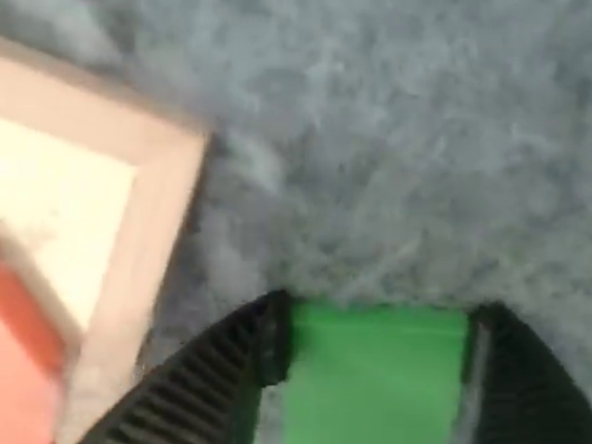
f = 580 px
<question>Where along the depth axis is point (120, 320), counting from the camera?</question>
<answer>Roughly 11 cm from the viewpoint.</answer>
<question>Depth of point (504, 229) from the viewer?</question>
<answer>11 cm or so.</answer>
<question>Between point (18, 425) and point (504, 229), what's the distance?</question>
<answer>It's about 11 cm.</answer>
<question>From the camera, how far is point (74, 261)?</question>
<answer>Close to 12 cm.</answer>
